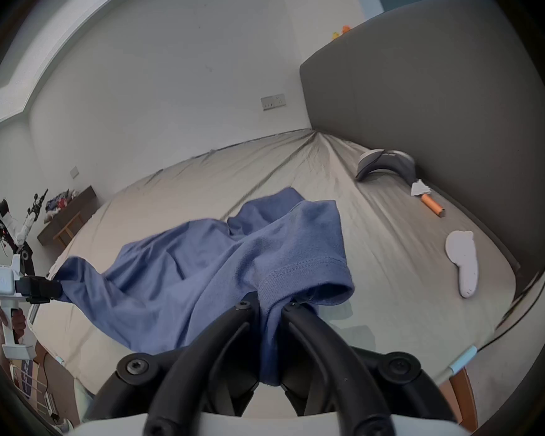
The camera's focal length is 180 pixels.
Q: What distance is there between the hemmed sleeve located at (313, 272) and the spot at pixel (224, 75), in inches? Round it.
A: Best guess: 57 in.
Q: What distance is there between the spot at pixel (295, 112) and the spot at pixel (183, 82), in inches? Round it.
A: Best guess: 35 in.
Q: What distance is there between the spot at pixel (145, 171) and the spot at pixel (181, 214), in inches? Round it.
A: Best guess: 47 in.
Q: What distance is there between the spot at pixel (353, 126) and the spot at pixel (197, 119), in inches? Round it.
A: Best guess: 44 in.
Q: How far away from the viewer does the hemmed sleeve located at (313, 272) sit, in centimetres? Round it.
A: Around 10 cm.
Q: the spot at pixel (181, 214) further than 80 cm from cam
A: no
